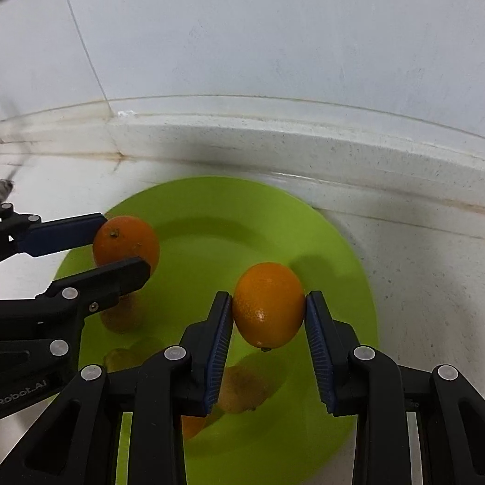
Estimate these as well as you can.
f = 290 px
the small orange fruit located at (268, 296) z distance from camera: 4 inches
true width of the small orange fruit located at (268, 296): 1 inch
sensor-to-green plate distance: 7 inches
